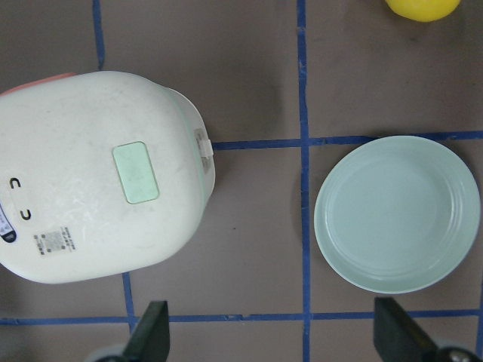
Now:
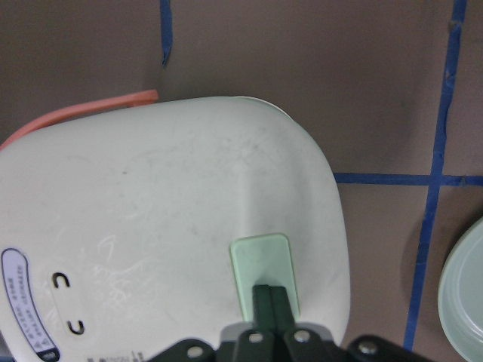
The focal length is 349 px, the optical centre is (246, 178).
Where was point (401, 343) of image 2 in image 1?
[301, 277]
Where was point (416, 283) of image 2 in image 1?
[304, 224]
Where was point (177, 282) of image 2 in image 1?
[83, 176]
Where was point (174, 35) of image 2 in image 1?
[107, 50]
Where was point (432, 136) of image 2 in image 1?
[297, 110]
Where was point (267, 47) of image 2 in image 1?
[173, 54]
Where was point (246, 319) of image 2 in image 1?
[127, 196]
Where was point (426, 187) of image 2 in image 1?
[299, 148]
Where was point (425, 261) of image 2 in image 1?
[308, 205]
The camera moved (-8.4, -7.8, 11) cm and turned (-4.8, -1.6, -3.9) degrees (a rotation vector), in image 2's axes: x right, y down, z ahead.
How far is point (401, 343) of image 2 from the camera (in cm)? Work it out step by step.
In image 1: (301, 277)
Lens distortion: small
With the camera's turn undone = (301, 277) rotated by (4.8, 1.6, 3.9) degrees = (304, 250)
Disparity in x = 304 - 401 = -97 px
Pixels from centre = 304 - 246 = 58 px
Depth = (focal length × move right - pixels from centre × move ahead) / disparity = (349 × (-8.4) - 58 × 11) / (-97) = (-2931.6 - 638) / (-97) = -3569.6 / (-97) = 36.8 cm
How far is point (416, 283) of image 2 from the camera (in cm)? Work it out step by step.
In image 1: (304, 224)
Lens distortion: small
With the camera's turn undone = (304, 224) rotated by (4.8, 1.6, 3.9) degrees = (311, 199)
Disparity in x = 311 - 416 = -105 px
Pixels from centre = 311 - 246 = 65 px
Depth = (focal length × move right - pixels from centre × move ahead) / disparity = (349 × (-8.4) - 65 × 11) / (-105) = (-2931.6 - 715) / (-105) = -3646.6 / (-105) = 34.7 cm
